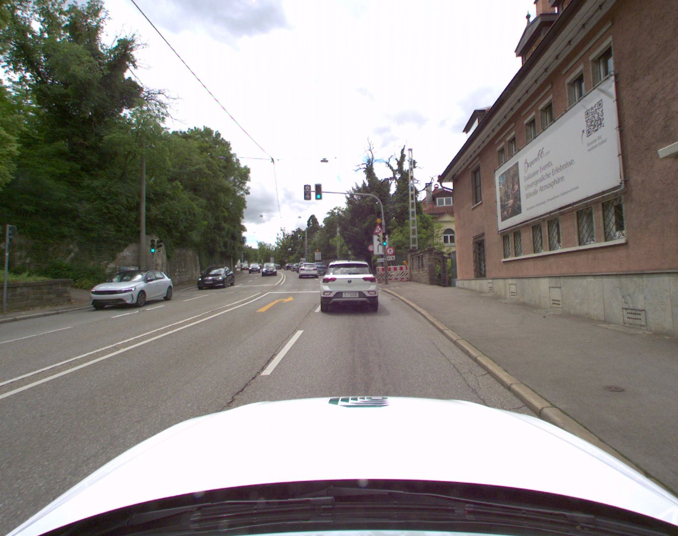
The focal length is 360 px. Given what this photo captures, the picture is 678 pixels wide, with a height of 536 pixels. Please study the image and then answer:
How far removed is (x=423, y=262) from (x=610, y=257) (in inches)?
557

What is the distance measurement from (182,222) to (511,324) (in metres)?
24.8

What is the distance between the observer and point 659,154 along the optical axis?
508cm

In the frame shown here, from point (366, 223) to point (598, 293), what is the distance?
2678 centimetres

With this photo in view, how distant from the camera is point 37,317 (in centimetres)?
1232

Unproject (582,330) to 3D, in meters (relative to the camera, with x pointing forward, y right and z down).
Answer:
(6.49, 4.49, 1.13)

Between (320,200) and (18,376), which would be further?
(320,200)

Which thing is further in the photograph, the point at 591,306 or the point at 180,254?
the point at 180,254

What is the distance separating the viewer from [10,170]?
15608mm

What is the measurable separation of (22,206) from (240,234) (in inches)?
1259

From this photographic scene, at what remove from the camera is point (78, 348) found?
747cm

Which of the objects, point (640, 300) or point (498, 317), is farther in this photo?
point (498, 317)

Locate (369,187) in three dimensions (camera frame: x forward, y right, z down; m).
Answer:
(36.01, 3.14, -7.99)

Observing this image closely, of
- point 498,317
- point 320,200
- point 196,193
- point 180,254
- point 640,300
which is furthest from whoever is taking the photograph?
point 196,193

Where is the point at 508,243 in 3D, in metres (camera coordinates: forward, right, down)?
(11.88, 5.72, -0.83)

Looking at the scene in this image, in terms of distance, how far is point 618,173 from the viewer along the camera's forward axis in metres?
6.39

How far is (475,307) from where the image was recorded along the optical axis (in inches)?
412

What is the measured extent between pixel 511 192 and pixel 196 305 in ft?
40.7

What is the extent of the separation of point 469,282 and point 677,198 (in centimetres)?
1056

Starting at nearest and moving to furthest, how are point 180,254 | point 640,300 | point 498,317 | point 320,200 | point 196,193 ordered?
point 640,300 → point 498,317 → point 320,200 → point 180,254 → point 196,193

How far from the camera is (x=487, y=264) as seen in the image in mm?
13640

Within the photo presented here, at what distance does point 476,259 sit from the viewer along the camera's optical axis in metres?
14.9

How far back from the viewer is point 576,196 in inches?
304
